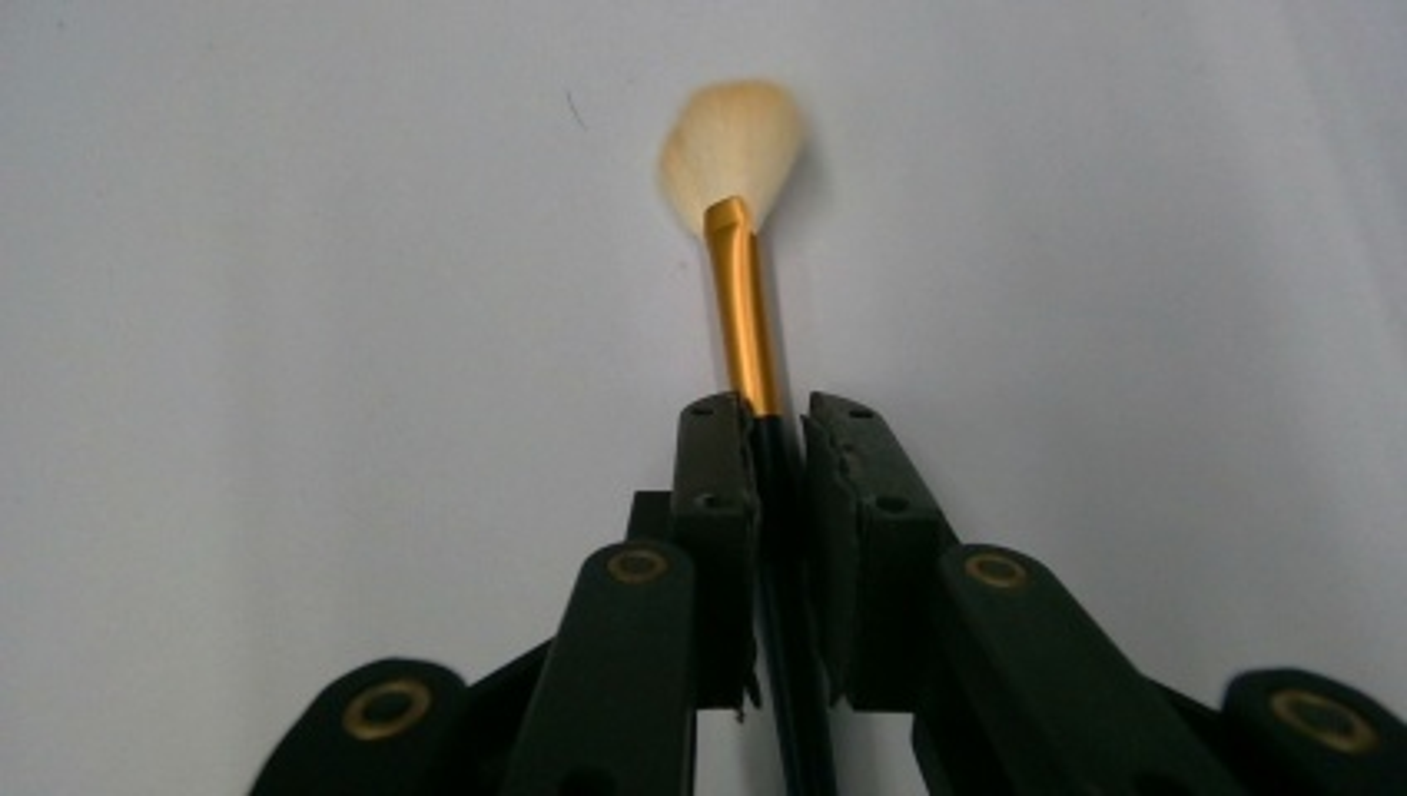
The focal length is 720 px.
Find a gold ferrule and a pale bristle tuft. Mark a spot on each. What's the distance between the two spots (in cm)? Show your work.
Gold ferrule: pixel (731, 240), depth ≈ 11.0 cm
Pale bristle tuft: pixel (735, 140), depth ≈ 10.6 cm
Offset across the image ≈ 1.4 cm
Depth offset = 11.0 − 10.6 = 0.4 cm
Total distance = √(offset across the image² + depth offset²) = √(1.4² + 0.4²) = 1.5 cm
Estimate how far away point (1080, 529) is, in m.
0.105
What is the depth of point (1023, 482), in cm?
10.7
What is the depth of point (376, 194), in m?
0.125
